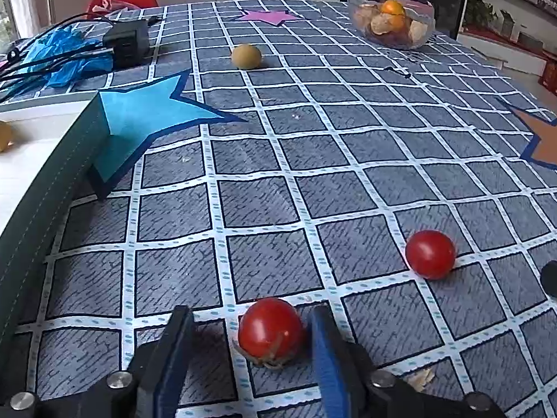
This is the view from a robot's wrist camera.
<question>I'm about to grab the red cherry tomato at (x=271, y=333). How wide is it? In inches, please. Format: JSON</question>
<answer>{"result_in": 0.9}</answer>
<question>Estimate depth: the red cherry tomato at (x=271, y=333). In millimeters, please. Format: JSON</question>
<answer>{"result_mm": 103}</answer>
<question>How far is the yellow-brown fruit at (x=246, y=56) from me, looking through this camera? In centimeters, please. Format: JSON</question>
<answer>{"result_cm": 27.3}</answer>
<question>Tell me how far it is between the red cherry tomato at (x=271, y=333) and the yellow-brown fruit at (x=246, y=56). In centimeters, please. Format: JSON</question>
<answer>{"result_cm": 25.4}</answer>
